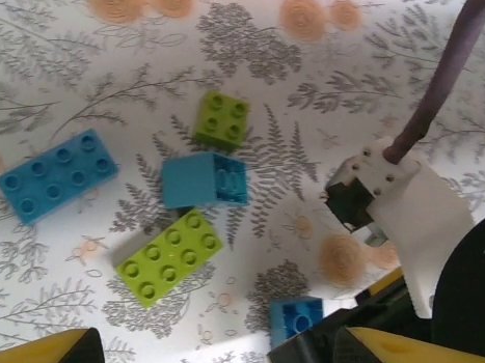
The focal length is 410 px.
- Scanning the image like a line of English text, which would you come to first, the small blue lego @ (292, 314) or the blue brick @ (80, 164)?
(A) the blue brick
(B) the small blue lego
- (A)
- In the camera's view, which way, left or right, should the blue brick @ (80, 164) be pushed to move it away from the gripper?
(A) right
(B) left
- (B)
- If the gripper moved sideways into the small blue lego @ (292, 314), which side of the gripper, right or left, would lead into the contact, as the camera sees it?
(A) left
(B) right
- (B)
